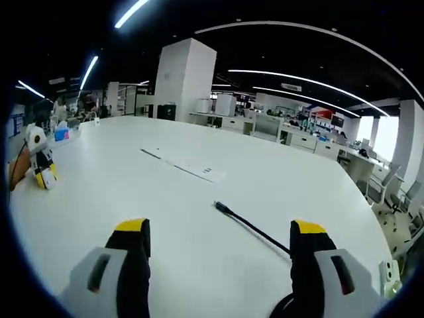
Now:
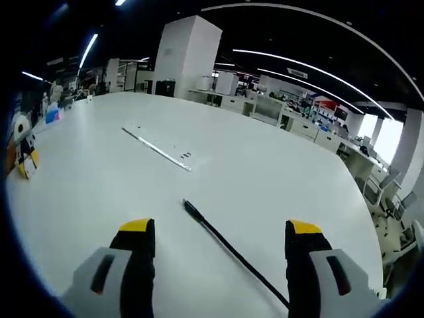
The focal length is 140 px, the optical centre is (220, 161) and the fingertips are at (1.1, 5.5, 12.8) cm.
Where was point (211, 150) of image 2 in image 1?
[226, 165]
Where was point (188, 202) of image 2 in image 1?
[219, 202]
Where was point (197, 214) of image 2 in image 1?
[226, 210]
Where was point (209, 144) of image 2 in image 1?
[222, 161]
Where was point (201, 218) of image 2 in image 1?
[231, 213]
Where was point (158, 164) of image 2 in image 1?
[182, 179]
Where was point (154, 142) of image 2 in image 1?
[174, 161]
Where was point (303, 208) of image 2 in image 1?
[311, 210]
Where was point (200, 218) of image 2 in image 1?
[230, 213]
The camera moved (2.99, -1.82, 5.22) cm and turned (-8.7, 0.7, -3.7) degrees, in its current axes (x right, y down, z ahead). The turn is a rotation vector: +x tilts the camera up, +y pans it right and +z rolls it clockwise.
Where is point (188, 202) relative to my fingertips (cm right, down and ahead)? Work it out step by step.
Match in image 1: (219, 202)
Lens distortion: small
With the camera's turn undone = (219, 202) rotated by (8.7, -0.7, 3.7) degrees = (215, 180)
Parallax in x = 215 - 188 = 27 px
Pixels from centre = 215 - 220 = -5 px
Depth = (focal length × move right - pixels from centre × move ahead) / parallax = (140 × 2.99 - (-5) × 5.22) / 27 = (418.6 - (-26.1)) / 27 = 444.7 / 27 = 16.5 cm
Right of the camera ≈ -3.9 cm
Down from the camera ≈ 5.1 cm
From the fingertips = (right, down, depth) - fingertips = (-3.9, 5.1, 16.5) - (1.1, 5.5, 12.8) = (-5.0, -0.4, 3.7) cm
Between the fingers? no
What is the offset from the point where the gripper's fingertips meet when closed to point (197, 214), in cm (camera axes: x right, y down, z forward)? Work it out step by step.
Match in image 1: (226, 210)
Lens distortion: small
With the camera's turn undone = (226, 210) rotated by (8.7, -0.7, 3.7) degrees = (222, 187)
Parallax in y = 187 - 214 = -27 px
Pixels from centre = 187 - 161 = 26 px
Depth = (focal length × move down - pixels from centre × move ahead) / parallax = (140 × (-1.82) - 26 × 5.22) / (-27) = (-254.8 - 135.72) / (-27) = -390.52 / (-27) = 14.5 cm
Right of the camera ≈ -2.5 cm
Down from the camera ≈ 5.9 cm
From the fingertips = (right, down, depth) - fingertips = (-2.5, 5.9, 14.5) - (1.1, 5.5, 12.8) = (-3.6, 0.4, 1.7) cm
Between the fingers? no
